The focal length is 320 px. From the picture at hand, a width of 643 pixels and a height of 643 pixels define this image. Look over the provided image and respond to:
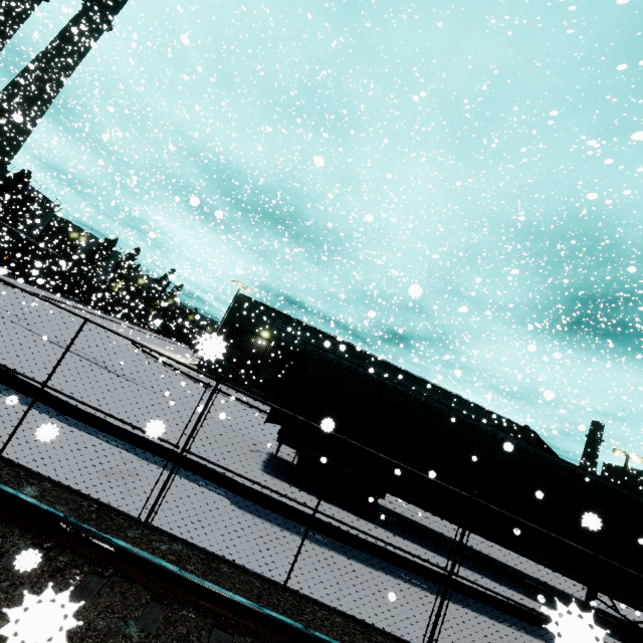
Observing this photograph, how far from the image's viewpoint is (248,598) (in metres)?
3.66

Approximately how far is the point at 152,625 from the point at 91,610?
51 cm

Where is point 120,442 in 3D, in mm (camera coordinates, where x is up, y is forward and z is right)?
(-2820, 7488, -4692)

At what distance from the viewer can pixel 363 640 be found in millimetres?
3914

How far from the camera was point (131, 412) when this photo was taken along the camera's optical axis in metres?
8.36

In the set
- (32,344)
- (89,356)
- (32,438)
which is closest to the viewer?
(32,438)

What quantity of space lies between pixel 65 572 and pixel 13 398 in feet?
11.8

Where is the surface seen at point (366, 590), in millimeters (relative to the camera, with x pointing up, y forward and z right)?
(-4451, 5324, 740)

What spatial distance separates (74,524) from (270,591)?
244 cm

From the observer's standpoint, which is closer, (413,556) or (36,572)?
(36,572)

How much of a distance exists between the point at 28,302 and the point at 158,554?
94.6ft

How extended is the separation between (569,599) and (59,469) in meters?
14.6

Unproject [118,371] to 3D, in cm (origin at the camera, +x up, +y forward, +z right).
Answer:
(-198, 1280, -810)

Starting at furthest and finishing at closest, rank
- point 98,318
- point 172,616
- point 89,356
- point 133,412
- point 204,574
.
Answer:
point 98,318 → point 89,356 → point 133,412 → point 204,574 → point 172,616

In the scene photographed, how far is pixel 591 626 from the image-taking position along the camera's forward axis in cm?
851

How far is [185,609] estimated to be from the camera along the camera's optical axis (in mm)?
3094

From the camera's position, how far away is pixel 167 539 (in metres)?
4.18

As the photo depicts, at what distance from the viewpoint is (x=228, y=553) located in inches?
180

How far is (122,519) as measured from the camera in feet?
13.5

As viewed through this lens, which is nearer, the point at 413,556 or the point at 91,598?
the point at 91,598

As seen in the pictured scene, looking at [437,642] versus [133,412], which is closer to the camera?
[437,642]

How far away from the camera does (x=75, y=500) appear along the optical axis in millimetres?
4059

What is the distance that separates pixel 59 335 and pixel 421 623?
63.2ft
